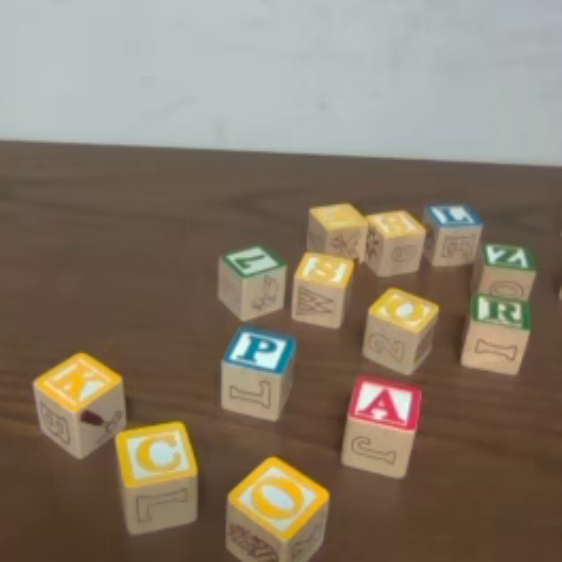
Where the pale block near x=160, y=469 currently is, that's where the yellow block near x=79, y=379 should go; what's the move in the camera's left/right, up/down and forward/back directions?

right: 4.1 cm / down: 2.9 cm / back: 4.3 cm

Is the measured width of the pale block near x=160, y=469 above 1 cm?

yes

